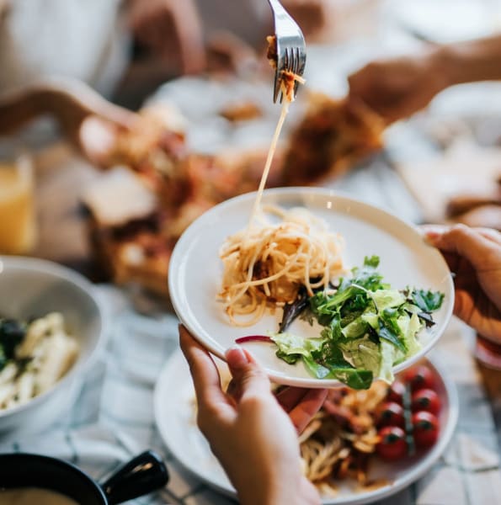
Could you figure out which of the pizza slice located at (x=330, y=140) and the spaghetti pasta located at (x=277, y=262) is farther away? pizza slice
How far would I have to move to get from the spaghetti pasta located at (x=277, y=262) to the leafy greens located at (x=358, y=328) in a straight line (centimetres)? 8.3
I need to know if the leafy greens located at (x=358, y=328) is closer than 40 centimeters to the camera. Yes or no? no
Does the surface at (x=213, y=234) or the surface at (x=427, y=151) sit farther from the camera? surface at (x=427, y=151)
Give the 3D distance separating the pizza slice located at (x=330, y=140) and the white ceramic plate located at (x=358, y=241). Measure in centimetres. 36.7
